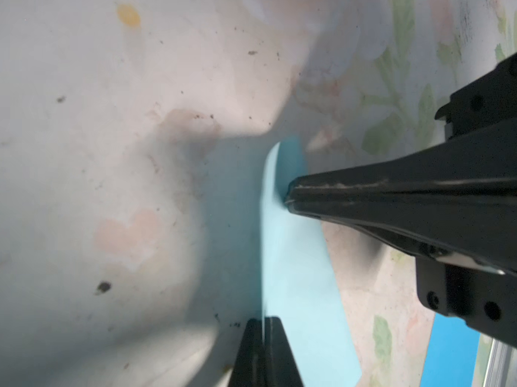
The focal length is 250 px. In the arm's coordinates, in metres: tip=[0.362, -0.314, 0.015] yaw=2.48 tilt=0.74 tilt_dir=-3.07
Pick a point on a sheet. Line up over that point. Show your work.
Sheet: at (296, 272)
Spot straight below the gripper: (260, 318)
Error right in the picture ≈ 0.018 m
Error up in the picture ≈ 0.013 m
Picture right, in the arm's axes = (cos(yaw), sin(yaw)) = (cos(2.48), sin(2.48)) = (-0.789, 0.614)
Picture up, in the arm's axes = (-sin(yaw), cos(yaw)) = (-0.614, -0.789)
Move = error right * picture right + error up * picture up = 0.018 * (-0.789, 0.614) + 0.013 * (-0.614, -0.789) = (-0.022, 0.001) m
Target = tip + move = (0.362, -0.314) + (-0.022, 0.001) = (0.340, -0.313) m
Distance to move = sqrt((-0.022)^2 + 0.001^2) = 0.022 m
Lined up before moving (within 0.02 m)? 0.022 >= 0.02, so no
